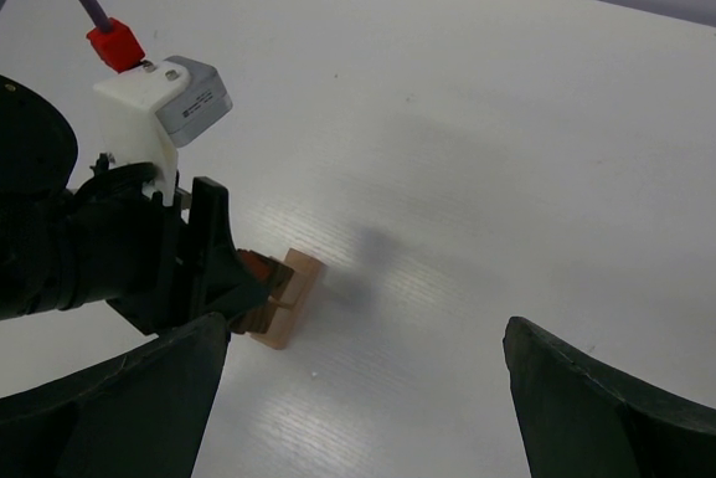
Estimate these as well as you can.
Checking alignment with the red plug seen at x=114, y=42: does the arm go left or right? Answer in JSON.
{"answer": "left"}
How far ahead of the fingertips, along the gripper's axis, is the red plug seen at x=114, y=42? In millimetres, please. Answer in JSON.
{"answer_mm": 157}
